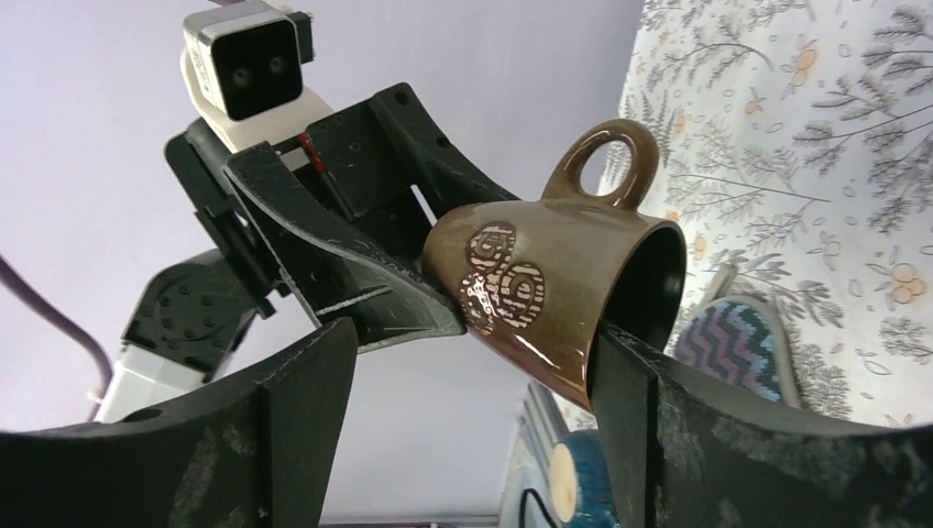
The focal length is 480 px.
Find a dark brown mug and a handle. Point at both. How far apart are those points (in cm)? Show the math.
Dark brown mug: at (555, 263), depth ≈ 14.1 cm
Handle: at (623, 131), depth ≈ 15.0 cm
Offset across the image ≈ 4.8 cm
Depth offset = 15.0 − 14.1 = 0.9 cm
Straight-line distance = √(offset across the image² + depth offset²) = √(4.8² + 0.9²) = 4.9 cm
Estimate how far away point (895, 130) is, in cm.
22.0
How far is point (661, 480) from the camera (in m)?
0.089
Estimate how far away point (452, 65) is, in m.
0.513
